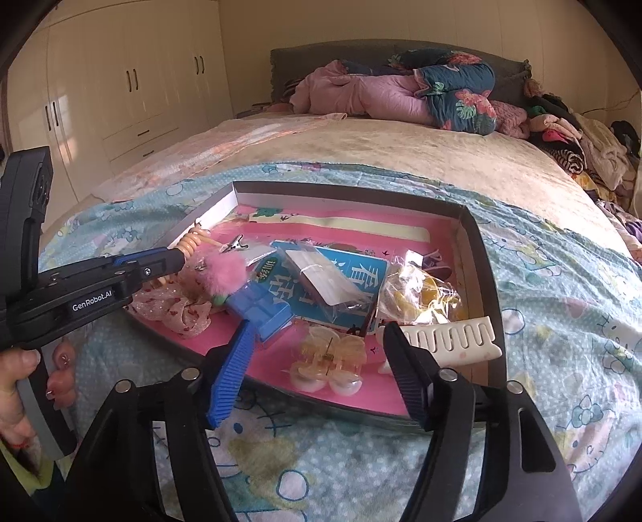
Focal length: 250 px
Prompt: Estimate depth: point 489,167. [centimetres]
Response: 45.5

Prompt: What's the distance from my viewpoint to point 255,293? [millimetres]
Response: 172

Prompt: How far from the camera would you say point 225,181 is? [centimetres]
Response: 40.0

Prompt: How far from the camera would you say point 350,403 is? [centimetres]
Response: 13.2

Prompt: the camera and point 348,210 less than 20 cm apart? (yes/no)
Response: no

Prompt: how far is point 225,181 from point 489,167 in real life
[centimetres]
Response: 58.5

